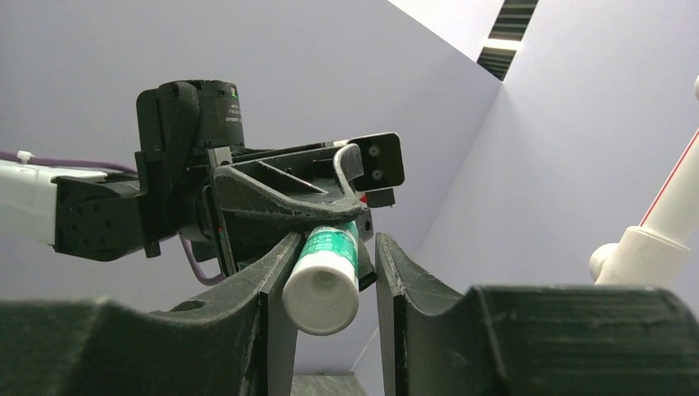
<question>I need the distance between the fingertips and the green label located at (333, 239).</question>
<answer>1.3 in</answer>
